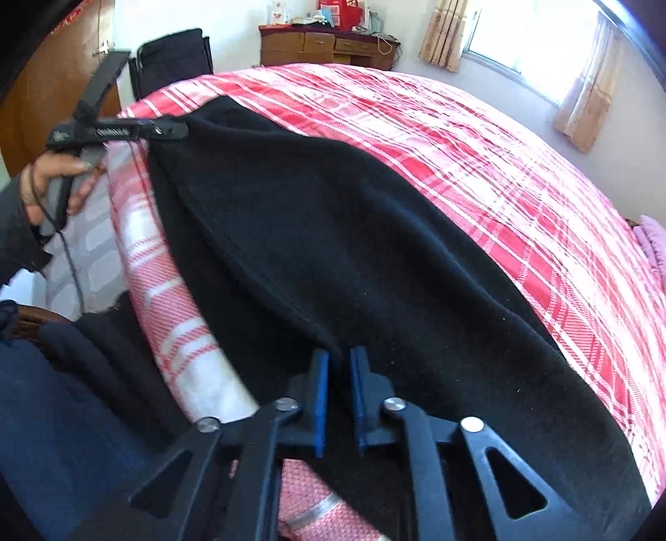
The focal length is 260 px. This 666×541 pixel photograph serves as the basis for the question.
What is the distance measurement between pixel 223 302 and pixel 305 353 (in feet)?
0.172

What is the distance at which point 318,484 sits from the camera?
0.094 meters

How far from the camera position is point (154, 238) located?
0.144 m

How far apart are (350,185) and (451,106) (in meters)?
0.630

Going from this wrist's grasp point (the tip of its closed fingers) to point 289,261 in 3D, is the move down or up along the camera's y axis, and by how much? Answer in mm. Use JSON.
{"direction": "up", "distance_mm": 50}

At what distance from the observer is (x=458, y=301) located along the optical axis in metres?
0.140

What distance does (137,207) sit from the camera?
154mm

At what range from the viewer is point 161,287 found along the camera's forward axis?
0.128 meters

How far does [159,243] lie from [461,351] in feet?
0.669

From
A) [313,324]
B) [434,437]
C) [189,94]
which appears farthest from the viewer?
[189,94]

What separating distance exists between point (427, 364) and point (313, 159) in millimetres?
167

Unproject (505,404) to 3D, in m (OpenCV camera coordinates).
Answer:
(0.103, 0.072, 0.118)

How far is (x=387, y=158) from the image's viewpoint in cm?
24.4

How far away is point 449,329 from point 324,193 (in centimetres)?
12.2

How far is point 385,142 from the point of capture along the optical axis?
26.9cm

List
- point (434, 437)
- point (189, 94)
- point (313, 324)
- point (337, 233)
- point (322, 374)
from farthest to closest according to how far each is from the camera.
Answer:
point (189, 94), point (337, 233), point (313, 324), point (322, 374), point (434, 437)

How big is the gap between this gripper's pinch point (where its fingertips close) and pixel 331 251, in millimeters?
60

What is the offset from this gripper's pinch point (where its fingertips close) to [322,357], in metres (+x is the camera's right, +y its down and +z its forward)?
(-0.007, -0.006, -0.023)

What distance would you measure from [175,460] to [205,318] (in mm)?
87

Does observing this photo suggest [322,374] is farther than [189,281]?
No

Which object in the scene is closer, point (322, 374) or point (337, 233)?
point (322, 374)

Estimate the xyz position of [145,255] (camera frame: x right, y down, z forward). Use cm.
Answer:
(-12.8, -2.1, 13.6)

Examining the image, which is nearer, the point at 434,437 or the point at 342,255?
the point at 434,437

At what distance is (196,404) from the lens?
4.08 inches

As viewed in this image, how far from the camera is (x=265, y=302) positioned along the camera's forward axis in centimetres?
12.7

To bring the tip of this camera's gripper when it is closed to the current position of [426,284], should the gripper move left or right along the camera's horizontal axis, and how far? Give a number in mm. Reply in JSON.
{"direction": "right", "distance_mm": 53}

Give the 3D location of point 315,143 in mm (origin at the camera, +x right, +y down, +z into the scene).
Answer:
(-16, -114, 183)
